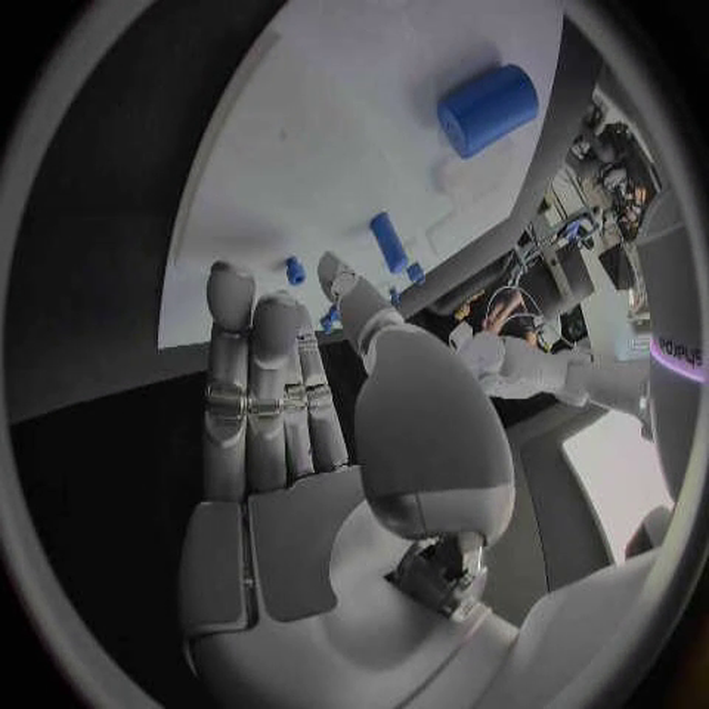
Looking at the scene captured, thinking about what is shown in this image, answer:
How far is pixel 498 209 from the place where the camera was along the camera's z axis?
22.3cm

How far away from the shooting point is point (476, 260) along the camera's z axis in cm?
46.4

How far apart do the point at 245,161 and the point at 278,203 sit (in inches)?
1.20

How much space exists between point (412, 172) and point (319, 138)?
0.265 feet

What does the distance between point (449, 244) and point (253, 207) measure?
0.288 metres

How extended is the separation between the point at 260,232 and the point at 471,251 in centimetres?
44.8

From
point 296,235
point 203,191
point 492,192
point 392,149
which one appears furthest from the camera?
point 492,192

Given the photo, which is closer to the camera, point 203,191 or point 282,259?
point 203,191

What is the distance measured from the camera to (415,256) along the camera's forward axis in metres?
0.259

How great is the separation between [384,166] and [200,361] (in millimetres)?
289

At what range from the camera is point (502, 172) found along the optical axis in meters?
0.147

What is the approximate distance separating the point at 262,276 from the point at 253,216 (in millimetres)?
55

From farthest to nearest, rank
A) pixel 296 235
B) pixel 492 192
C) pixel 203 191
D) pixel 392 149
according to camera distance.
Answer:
pixel 492 192 > pixel 296 235 > pixel 392 149 > pixel 203 191

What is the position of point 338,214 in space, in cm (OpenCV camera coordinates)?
(-0.7, -7.9, 12.8)

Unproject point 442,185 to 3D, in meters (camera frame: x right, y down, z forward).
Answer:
(0.084, -0.122, 0.144)

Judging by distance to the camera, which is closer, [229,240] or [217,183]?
[217,183]

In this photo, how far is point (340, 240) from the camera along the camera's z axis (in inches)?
6.09

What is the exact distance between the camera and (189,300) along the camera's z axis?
0.118 metres

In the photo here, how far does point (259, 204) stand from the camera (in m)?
0.089

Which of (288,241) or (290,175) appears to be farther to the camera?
(288,241)

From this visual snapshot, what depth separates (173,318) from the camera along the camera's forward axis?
0.392 ft

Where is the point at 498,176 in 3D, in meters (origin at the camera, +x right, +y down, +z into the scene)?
(0.168, -0.160, 0.151)

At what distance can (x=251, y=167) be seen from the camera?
7.0 cm
